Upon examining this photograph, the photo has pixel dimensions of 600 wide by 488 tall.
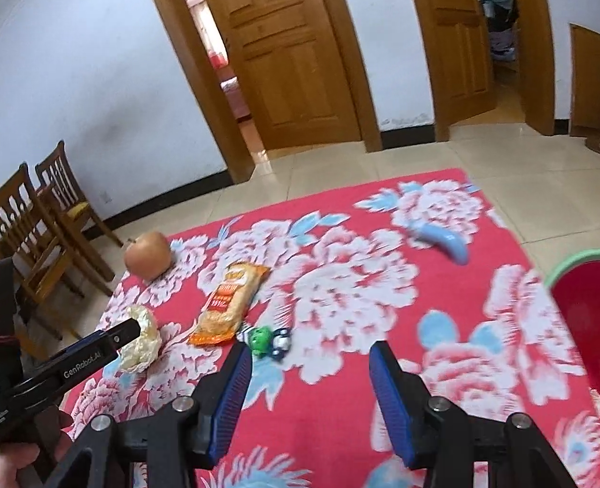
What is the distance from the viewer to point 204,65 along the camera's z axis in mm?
1487

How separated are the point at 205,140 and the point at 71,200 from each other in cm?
107.2

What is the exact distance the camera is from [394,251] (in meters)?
0.288

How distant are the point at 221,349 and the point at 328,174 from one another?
1.498 m

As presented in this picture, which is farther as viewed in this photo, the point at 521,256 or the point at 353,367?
the point at 521,256

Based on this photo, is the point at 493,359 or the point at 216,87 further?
the point at 216,87

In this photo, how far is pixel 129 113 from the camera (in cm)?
157.5

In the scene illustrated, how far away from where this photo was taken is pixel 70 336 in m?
1.255

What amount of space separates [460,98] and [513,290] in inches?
83.66

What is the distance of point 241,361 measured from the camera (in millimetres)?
104

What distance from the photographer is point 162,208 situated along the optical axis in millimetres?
2085

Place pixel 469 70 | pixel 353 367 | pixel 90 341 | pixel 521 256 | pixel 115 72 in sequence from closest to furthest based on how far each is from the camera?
pixel 90 341 < pixel 353 367 < pixel 521 256 < pixel 115 72 < pixel 469 70

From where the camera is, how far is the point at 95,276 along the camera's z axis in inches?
55.56

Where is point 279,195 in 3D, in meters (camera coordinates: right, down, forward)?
(-0.116, -0.275, 1.636)

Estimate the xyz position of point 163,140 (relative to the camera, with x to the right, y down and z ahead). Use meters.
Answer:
(-0.907, -0.709, 1.726)

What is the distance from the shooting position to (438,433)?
0.060m

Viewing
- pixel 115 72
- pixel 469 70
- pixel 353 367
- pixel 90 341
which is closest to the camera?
pixel 90 341

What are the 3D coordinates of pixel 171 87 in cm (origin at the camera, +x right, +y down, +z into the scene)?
(-78.2, -96.9, 148.5)

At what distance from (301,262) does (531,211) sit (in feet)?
3.951

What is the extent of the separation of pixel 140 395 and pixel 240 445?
0.437 feet

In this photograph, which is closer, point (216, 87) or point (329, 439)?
point (329, 439)

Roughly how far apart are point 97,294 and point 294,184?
4.648ft

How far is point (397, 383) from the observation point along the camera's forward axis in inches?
3.31
